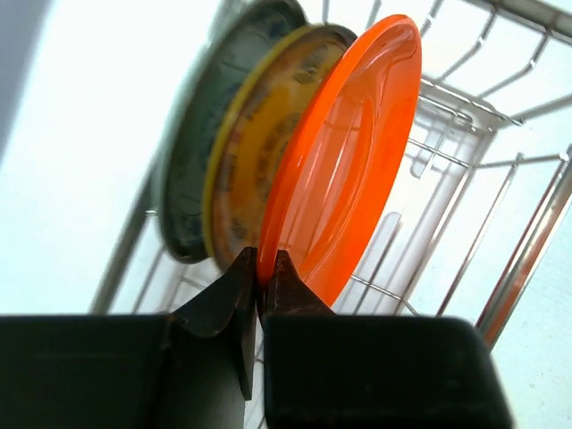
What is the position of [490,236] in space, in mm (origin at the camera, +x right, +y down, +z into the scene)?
(176, 15, 290)

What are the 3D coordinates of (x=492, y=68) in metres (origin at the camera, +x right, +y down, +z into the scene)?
(0.171, -0.120, 0.277)

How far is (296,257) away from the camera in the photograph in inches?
7.55

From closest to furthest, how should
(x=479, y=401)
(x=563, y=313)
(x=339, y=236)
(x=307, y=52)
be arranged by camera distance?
1. (x=479, y=401)
2. (x=307, y=52)
3. (x=339, y=236)
4. (x=563, y=313)

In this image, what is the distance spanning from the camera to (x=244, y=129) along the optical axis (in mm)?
165

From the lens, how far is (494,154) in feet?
0.932

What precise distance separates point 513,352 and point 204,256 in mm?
274

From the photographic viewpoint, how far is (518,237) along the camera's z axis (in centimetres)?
28.8

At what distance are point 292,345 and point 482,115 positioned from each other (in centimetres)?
27.9

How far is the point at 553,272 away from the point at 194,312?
1.058 ft

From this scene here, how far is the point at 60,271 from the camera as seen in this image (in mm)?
327

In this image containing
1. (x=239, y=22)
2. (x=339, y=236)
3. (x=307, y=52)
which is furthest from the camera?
(x=339, y=236)

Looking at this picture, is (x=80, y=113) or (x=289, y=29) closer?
(x=289, y=29)

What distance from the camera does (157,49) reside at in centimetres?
30.3

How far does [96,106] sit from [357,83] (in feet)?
0.814

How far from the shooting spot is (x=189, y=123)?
136mm

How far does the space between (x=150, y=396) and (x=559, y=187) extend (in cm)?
18.4

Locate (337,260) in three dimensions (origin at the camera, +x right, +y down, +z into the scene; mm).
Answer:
(37, 27, 222)

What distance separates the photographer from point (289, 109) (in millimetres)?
188

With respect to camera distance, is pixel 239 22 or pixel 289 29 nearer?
pixel 239 22

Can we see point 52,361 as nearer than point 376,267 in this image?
Yes

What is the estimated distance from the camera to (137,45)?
304 millimetres

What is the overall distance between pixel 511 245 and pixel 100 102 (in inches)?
14.79
